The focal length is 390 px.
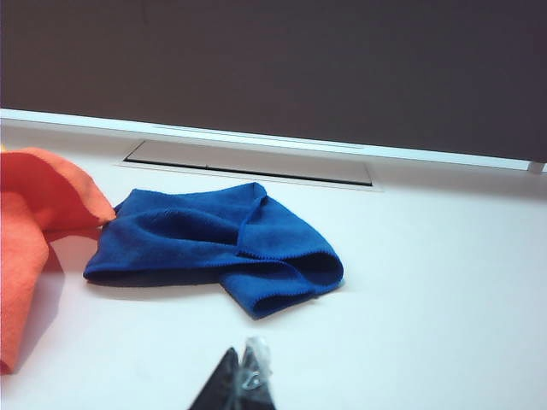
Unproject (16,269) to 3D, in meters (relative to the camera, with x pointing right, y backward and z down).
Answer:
(-0.190, -0.283, 0.048)

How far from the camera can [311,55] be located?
0.611 m

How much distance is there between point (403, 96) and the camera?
0.636 m

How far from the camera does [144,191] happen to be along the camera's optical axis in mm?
419

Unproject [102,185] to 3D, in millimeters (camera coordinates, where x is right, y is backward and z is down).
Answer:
(-227, -503, -23)

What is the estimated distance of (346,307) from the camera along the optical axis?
340 millimetres

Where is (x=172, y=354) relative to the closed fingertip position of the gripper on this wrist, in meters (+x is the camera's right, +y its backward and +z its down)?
(-0.067, -0.184, 0.071)

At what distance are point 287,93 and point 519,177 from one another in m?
0.418

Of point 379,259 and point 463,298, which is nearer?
point 463,298

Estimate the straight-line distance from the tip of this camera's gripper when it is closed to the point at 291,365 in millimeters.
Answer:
202

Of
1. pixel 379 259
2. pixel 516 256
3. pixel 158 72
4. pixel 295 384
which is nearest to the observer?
pixel 295 384

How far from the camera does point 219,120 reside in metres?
0.668

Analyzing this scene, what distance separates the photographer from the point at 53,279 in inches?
13.30

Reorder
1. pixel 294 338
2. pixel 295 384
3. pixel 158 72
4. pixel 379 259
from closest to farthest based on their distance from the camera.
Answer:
pixel 295 384, pixel 294 338, pixel 379 259, pixel 158 72

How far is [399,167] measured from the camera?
0.657 meters

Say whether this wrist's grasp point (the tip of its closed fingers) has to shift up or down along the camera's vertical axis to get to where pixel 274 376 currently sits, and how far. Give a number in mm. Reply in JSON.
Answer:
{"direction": "down", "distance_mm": 83}

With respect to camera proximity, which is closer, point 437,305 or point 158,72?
point 437,305

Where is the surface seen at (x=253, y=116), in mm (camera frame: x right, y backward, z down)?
(-43, -662, -148)

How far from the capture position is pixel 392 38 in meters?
0.594

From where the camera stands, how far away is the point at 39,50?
24.46 inches

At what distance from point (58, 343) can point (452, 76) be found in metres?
0.628

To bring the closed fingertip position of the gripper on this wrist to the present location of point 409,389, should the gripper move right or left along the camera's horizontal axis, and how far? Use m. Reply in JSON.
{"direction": "right", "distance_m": 0.100}

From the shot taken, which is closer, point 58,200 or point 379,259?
point 58,200

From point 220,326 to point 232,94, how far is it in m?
0.439

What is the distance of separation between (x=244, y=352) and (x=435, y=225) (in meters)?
0.309

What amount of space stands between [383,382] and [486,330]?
0.118 m

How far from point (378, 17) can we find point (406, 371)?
500mm
